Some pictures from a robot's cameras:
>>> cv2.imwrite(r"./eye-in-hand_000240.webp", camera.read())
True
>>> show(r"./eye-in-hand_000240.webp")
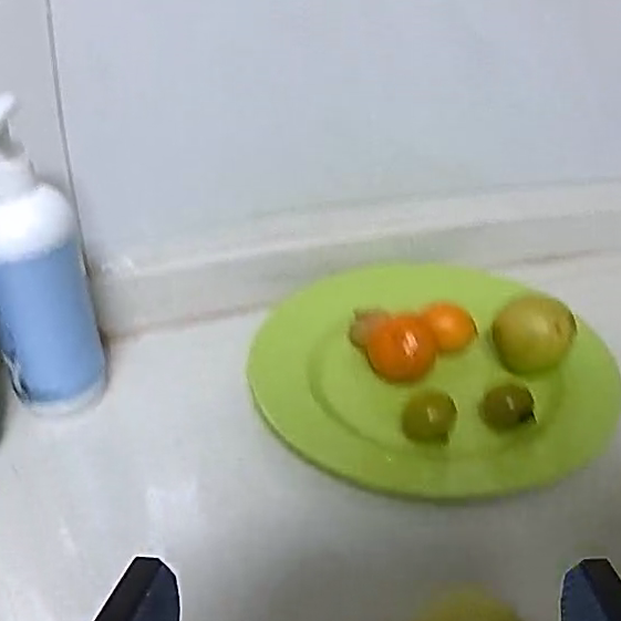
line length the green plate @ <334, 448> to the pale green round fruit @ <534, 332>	13.7 cm.
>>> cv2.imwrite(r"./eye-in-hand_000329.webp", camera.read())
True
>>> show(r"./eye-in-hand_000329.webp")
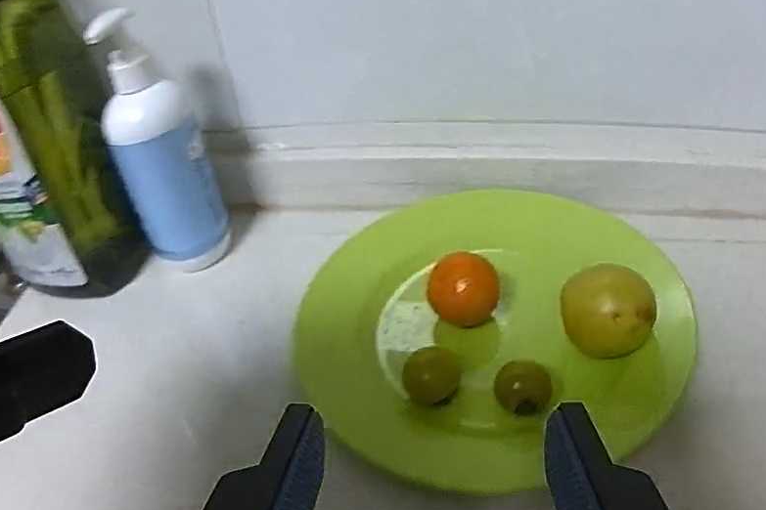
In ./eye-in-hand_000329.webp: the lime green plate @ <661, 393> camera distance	27.4 cm.
